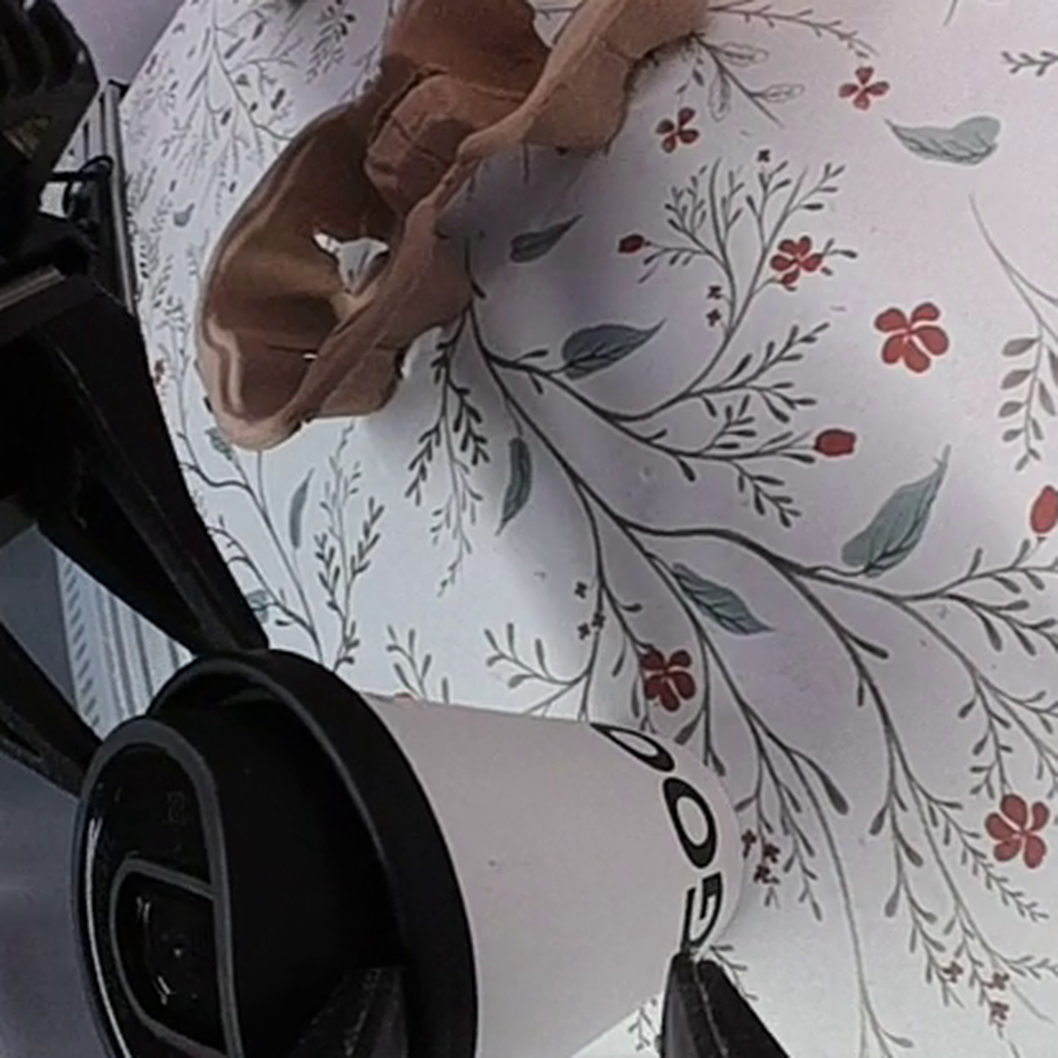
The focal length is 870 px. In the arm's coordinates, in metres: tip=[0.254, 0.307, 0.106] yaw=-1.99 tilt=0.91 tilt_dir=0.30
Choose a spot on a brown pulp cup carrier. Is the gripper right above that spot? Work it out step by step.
Brown pulp cup carrier: at (471, 44)
Where the gripper would land: (836, 867)
Error right in the image ≈ -0.078 m
Error up in the image ≈ 0.244 m
Image right, in the arm's axes = (cos(yaw), sin(yaw)) = (cos(-1.99), sin(-1.99)) = (-0.407, -0.913)
Image up, in the arm's axes = (-sin(yaw), cos(yaw)) = (0.913, -0.407)
Move = error right * image right + error up * image up = -0.078 * (-0.407, -0.913) + 0.244 * (0.913, -0.407) = (0.255, -0.028) m
Goal = tip + move = (0.254, 0.307) + (0.255, -0.028) = (0.509, 0.279) m
Distance to move = sqrt(0.255^2 + (-0.028)^2) = 0.257 m
Lined up (within 0.02 m)? 0.257 >= 0.02, so no
